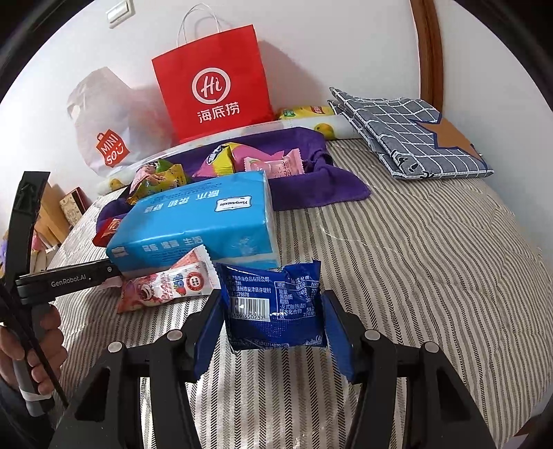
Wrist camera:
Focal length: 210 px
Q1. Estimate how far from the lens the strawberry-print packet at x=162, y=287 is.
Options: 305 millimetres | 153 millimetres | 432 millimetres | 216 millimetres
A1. 153 millimetres

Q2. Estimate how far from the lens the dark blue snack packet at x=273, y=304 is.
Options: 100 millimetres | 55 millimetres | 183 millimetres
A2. 100 millimetres

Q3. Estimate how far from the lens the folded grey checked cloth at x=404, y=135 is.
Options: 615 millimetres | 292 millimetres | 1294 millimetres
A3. 292 millimetres

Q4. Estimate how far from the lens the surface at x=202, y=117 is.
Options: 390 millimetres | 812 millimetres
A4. 390 millimetres

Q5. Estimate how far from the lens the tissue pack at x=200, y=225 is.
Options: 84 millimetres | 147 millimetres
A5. 147 millimetres

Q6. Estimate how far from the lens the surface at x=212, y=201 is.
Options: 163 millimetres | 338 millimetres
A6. 163 millimetres

